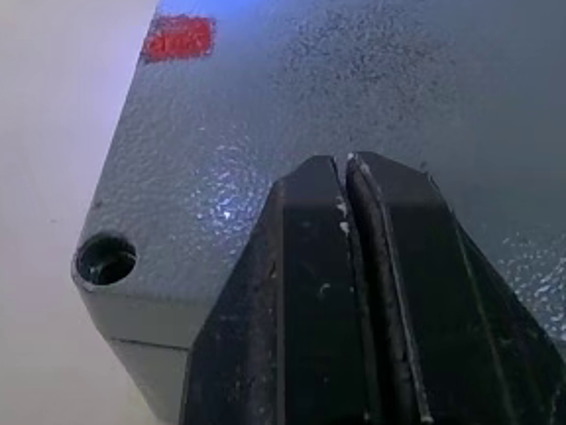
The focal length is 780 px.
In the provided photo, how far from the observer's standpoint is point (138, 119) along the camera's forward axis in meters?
0.116

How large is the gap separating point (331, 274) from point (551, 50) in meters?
0.070

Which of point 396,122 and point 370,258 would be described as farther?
point 396,122

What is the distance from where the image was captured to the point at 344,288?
7.0 cm

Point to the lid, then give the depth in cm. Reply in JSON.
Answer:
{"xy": [378, 109], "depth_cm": 11.5}

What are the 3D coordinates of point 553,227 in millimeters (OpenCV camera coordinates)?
(36, 2, 105)

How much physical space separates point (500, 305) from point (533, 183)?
44mm

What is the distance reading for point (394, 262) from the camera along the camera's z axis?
0.241ft

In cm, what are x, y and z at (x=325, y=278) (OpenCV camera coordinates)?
(0.4, 0.6, 7.1)

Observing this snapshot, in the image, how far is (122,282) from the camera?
0.102 meters

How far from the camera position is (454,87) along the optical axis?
117 mm

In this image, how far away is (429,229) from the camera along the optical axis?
0.081m

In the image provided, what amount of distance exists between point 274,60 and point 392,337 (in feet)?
0.209

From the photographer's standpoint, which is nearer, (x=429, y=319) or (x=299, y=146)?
(x=429, y=319)

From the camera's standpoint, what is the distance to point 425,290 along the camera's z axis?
0.069m

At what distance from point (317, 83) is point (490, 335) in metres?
0.060

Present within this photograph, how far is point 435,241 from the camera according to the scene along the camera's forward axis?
0.257 ft
